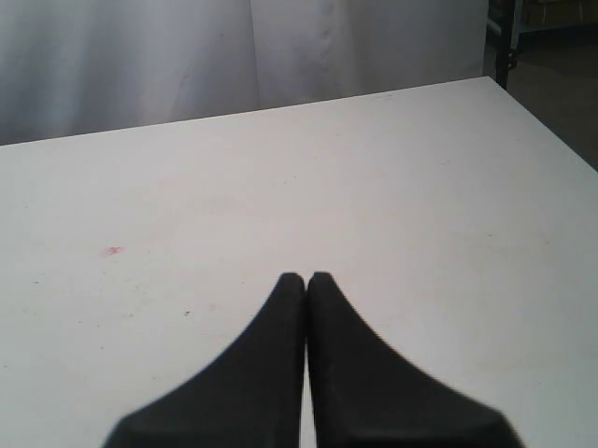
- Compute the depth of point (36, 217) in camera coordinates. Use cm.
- Its depth is about 50.9 cm.
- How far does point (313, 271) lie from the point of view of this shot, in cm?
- It's about 38.9 cm away.
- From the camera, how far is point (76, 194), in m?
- 0.539 m from the camera.
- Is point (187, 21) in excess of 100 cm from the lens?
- No
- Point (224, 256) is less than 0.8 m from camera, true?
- Yes
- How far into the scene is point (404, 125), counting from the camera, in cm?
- Somewhere near 58.4 cm.
